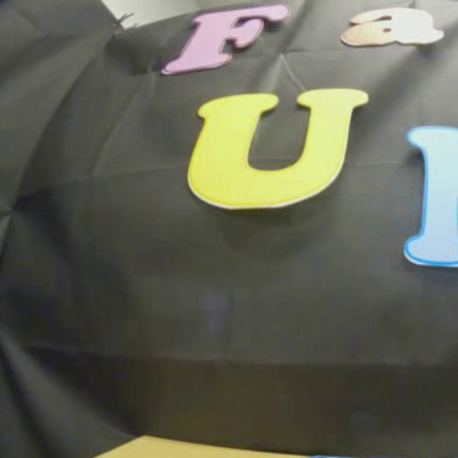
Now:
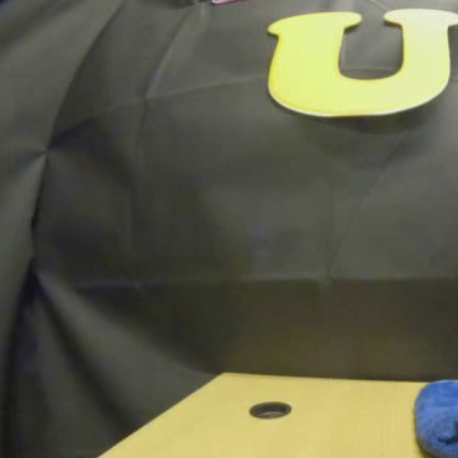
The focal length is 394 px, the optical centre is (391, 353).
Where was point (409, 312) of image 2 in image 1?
[296, 391]
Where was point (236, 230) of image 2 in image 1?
[154, 310]
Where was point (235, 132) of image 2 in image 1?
[158, 220]
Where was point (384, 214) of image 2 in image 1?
[276, 301]
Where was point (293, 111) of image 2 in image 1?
[204, 202]
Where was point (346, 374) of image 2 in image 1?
[243, 444]
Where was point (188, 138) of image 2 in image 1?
[121, 223]
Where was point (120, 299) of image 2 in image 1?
[61, 361]
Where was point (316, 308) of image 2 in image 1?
[217, 384]
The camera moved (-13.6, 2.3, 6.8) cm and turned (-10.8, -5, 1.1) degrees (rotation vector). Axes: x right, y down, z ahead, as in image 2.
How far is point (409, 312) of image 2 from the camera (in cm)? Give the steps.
Same point in image 1: (296, 391)
Lens distortion: too large to triangulate
Depth ≈ 63.1 cm
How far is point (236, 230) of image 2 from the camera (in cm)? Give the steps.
Same point in image 1: (154, 310)
Lens distortion: too large to triangulate
Depth ≈ 57.4 cm
